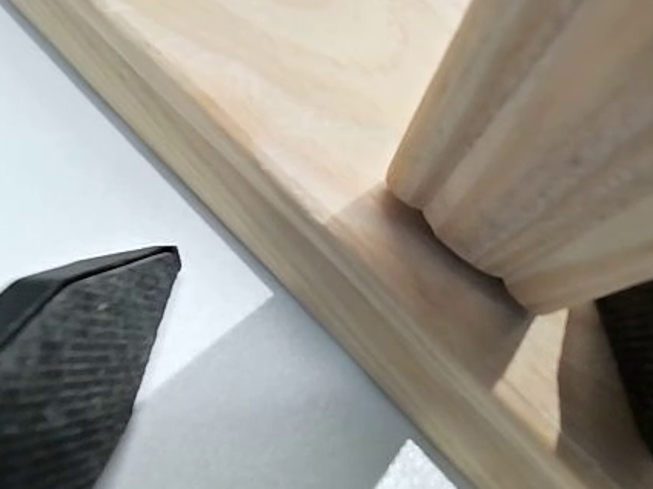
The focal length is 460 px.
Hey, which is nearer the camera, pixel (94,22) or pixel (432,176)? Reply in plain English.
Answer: Of the two, pixel (94,22) and pixel (432,176), the one nearest the camera is pixel (432,176).
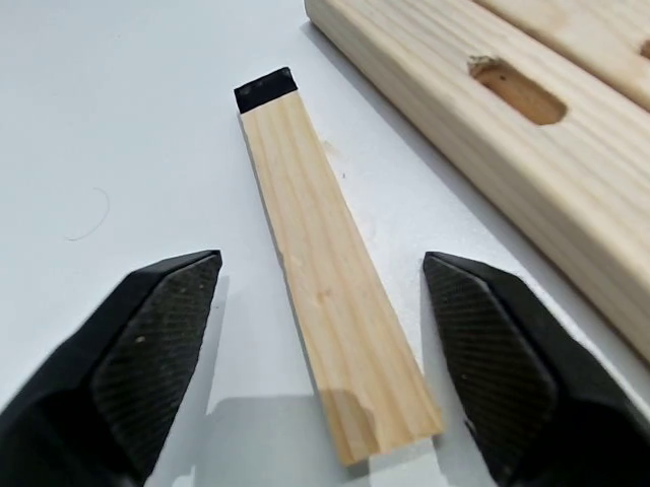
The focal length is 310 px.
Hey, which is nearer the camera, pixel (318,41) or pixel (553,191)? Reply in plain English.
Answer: Of the two, pixel (318,41) and pixel (553,191), the one nearest the camera is pixel (553,191).
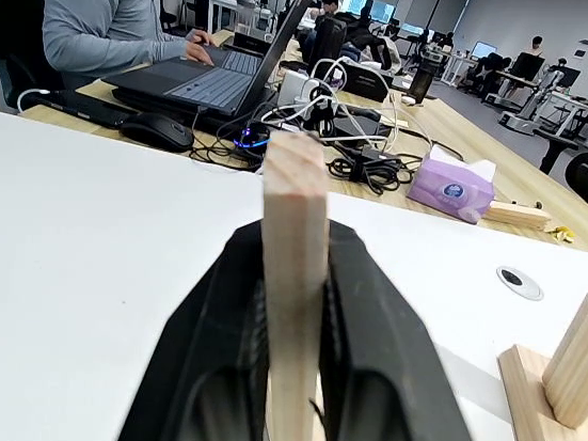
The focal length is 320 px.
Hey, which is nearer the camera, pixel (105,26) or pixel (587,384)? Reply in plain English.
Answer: Of the two, pixel (105,26) and pixel (587,384), the one nearest the camera is pixel (587,384).
